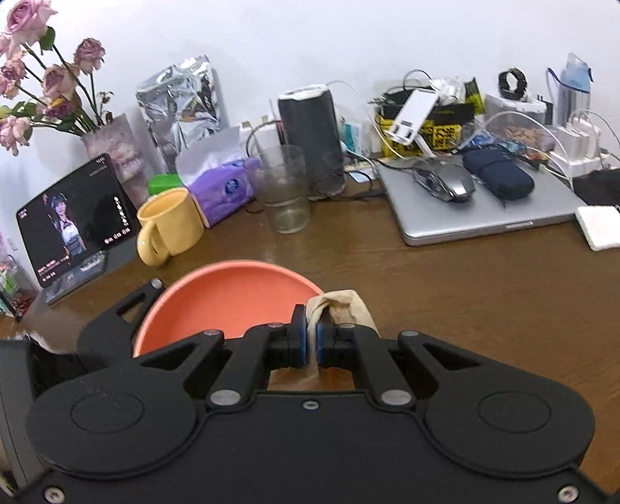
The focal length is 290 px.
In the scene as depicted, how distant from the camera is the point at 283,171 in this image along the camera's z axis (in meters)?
0.362

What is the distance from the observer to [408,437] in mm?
44

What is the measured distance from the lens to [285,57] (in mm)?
512

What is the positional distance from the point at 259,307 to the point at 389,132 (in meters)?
0.434

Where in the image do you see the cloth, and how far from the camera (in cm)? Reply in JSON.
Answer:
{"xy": [345, 306], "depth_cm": 12.5}

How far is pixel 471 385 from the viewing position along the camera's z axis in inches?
2.17

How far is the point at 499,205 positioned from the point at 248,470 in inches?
16.17

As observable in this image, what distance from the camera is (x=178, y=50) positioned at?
496 mm

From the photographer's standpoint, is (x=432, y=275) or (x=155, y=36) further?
(x=155, y=36)

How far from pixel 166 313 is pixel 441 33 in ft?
2.223

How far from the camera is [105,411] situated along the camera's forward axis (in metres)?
0.042

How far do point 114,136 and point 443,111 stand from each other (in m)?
0.689

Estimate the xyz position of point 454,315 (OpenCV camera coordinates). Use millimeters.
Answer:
(137, 64, 250)

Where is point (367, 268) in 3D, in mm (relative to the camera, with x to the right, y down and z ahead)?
(65, 22, 331)

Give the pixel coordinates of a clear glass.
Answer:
[285, 190]

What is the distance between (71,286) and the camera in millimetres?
410

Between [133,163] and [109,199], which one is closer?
[109,199]

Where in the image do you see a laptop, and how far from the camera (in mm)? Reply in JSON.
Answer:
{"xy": [477, 209], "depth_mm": 337}

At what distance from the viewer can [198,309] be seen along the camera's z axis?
166 millimetres

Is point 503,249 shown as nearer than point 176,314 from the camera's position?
No
